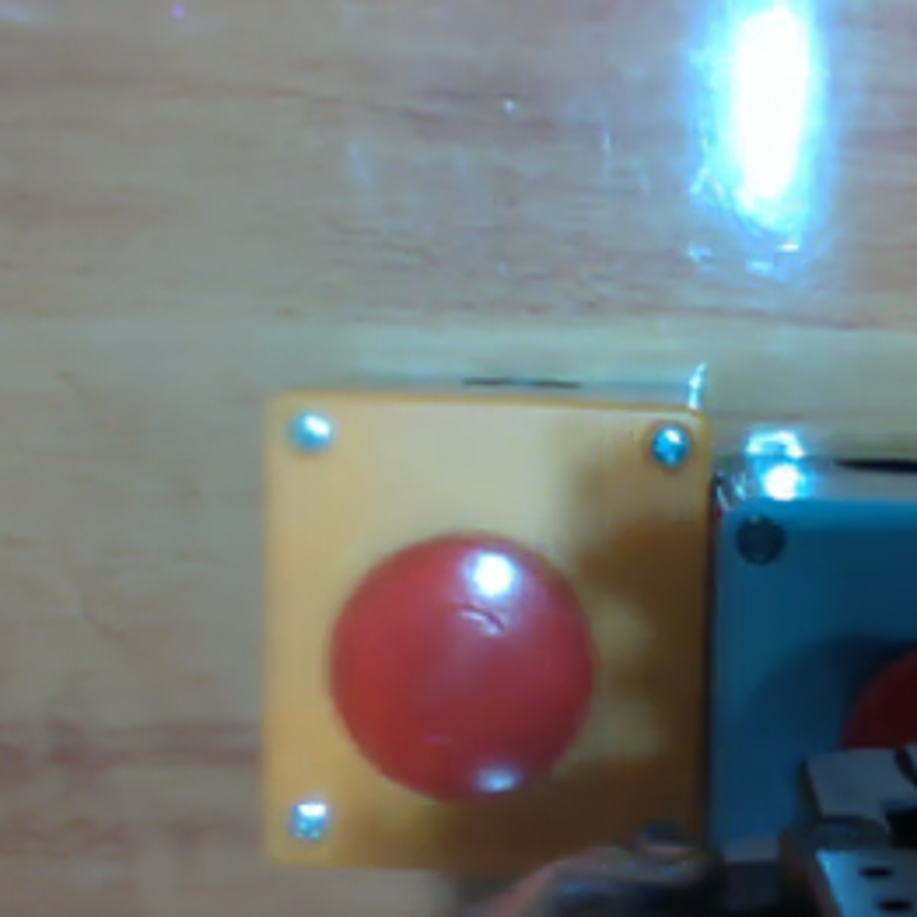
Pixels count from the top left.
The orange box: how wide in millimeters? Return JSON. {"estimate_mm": 71}
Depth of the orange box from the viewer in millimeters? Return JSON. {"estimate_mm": 254}
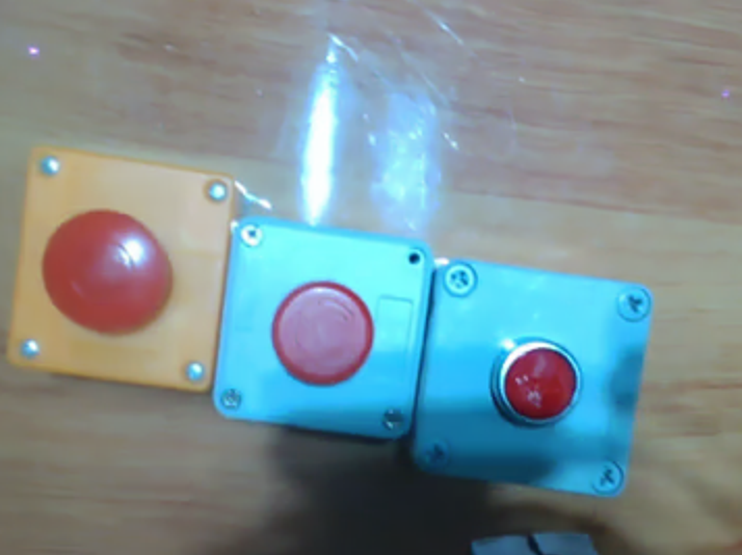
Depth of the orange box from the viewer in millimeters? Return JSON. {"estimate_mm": 332}
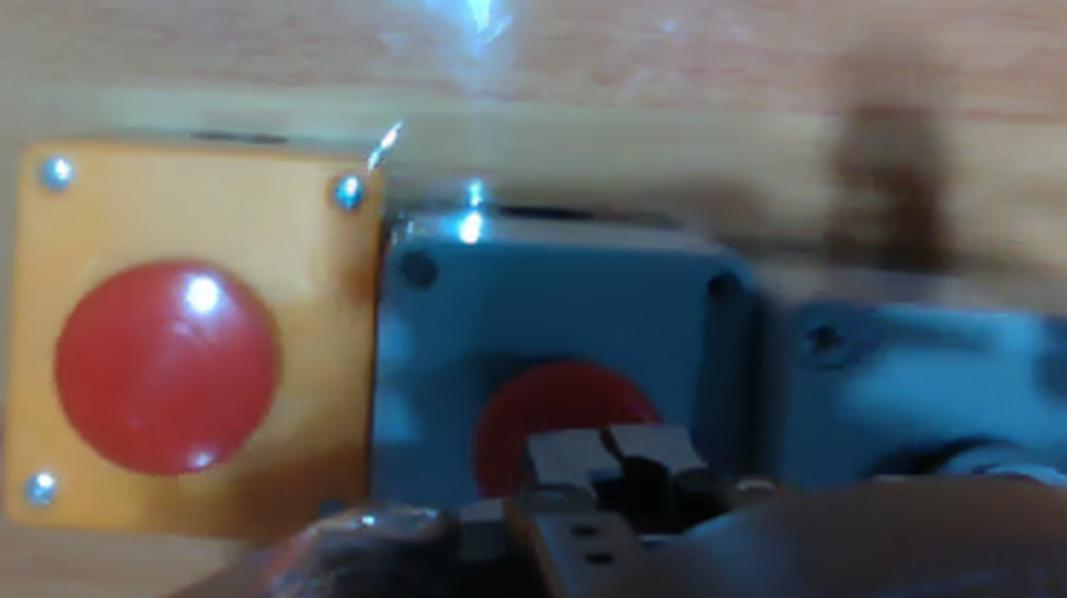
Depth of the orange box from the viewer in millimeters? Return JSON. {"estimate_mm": 256}
